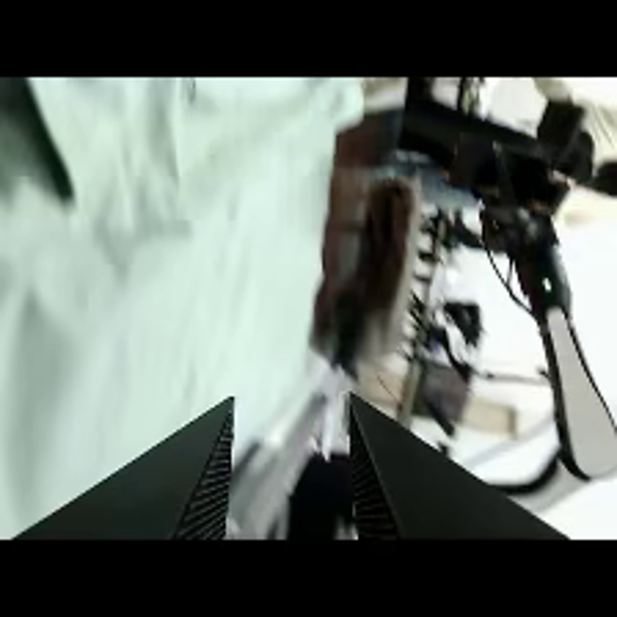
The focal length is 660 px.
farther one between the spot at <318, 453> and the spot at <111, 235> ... the spot at <318, 453>
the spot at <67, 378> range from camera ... 32.9cm
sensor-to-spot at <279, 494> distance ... 79.6cm
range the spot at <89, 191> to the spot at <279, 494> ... 56.1cm
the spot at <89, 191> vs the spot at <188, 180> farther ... the spot at <188, 180>
